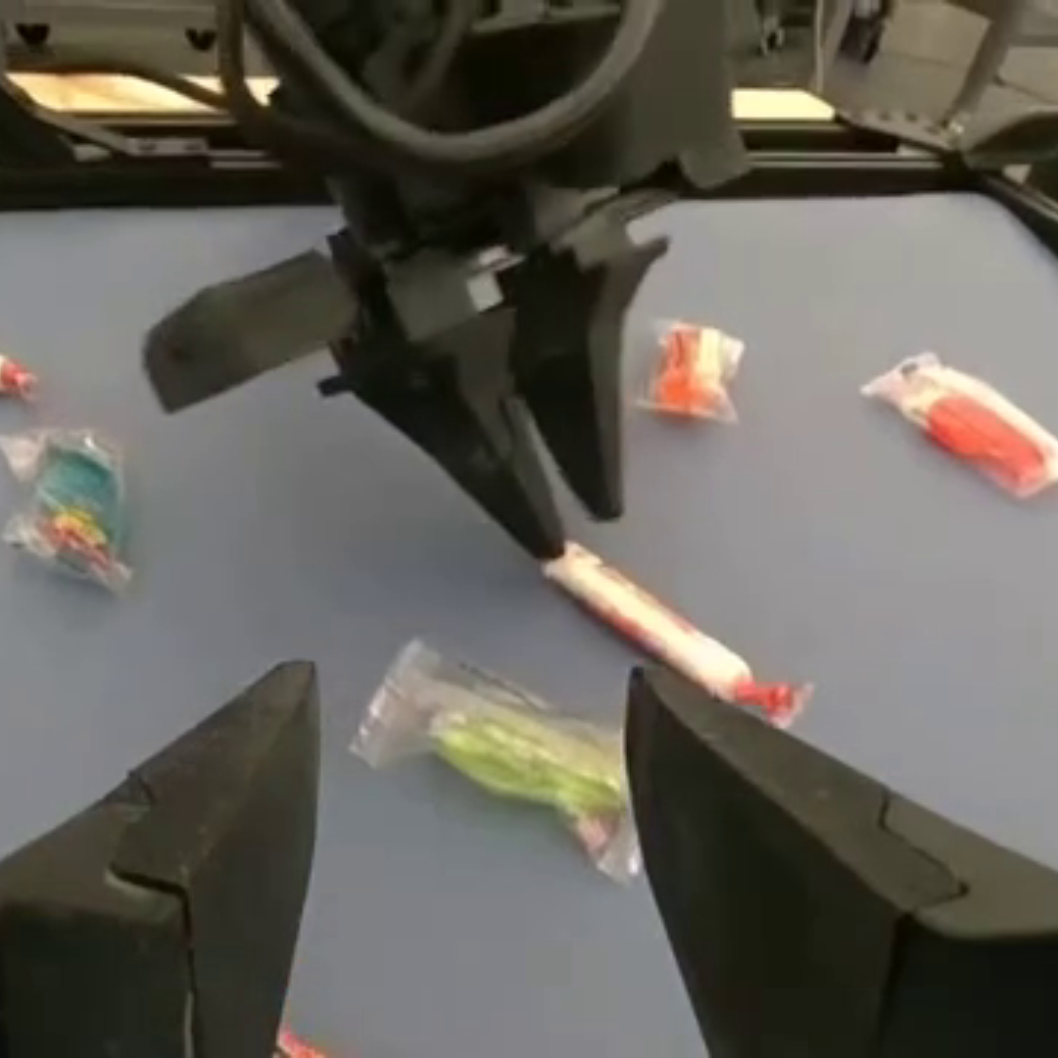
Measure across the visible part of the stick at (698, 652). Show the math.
Physical span ≈ 7.5 cm
Opposite edges: (554, 562), (795, 713)
Span in the image = √((795 − 554)² + (713 − 562)²) = 284 px
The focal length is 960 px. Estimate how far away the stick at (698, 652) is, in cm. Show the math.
Depth = focal length × physical span ÷ span in the image = 960 × 7.5 ÷ 284 = 25.4 cm
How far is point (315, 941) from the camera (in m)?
0.192
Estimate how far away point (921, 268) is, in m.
0.456
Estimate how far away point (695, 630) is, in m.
0.259
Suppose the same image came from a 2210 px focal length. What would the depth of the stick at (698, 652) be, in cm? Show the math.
Depth = focal length × physical span ÷ span in the image = 2210 × 7.5 ÷ 284 = 58.4 cm
